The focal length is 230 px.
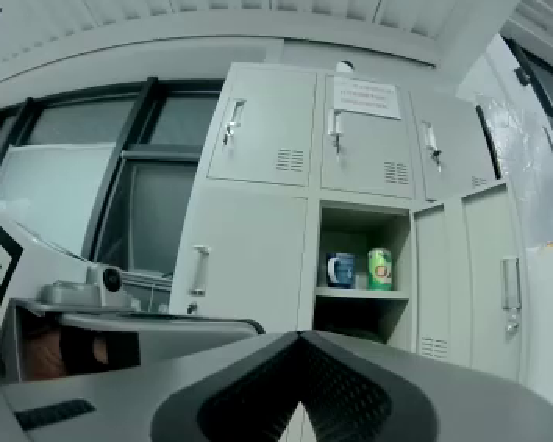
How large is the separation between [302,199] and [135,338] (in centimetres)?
48.5

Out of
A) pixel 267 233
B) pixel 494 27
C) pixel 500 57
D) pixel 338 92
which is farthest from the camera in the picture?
pixel 500 57

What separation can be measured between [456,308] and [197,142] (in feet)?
5.548

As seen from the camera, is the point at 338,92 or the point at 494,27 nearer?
the point at 338,92

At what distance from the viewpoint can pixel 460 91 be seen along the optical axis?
4.217 ft

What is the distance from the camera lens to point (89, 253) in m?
1.233

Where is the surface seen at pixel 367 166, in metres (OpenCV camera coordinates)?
(0.240, -0.145, 0.582)

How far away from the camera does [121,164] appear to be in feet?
4.748

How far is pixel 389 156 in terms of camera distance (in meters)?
0.589

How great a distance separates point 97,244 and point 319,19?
2086mm

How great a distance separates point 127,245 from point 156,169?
530 millimetres

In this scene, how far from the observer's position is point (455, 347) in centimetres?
35.9

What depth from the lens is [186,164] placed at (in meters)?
1.480

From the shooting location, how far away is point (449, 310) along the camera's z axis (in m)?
0.398

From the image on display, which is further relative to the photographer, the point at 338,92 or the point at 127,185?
the point at 127,185

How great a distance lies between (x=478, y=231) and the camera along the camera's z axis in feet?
1.216

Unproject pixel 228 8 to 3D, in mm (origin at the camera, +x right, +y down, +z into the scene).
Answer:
(-385, -1509, 1334)
